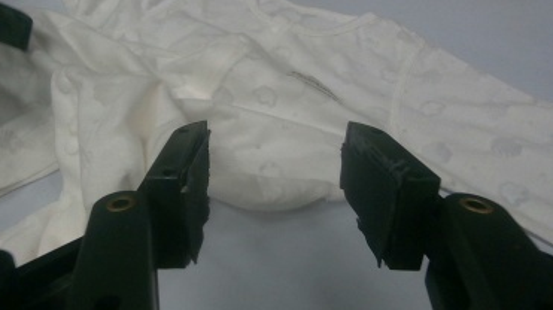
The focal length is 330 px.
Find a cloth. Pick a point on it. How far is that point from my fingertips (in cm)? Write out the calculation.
Where the fingertips would meet: pixel (269, 149), depth ≈ 11.2 cm
Cloth: pixel (179, 46), depth ≈ 25.5 cm
Forward = object depth - fingertip depth = 25.5 - 11.2 = 14.3 cm
Right of the fingertips ≈ -5.9 cm
Down from the fingertips ≈ -7.2 cm
Straight-line distance = √(forward² + right² + down²) = √(14.3² + (-5.9)² + (-7.2)²) = 17.1 cm
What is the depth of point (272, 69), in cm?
21.1
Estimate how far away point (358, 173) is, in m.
0.088
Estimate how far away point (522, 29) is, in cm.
26.1
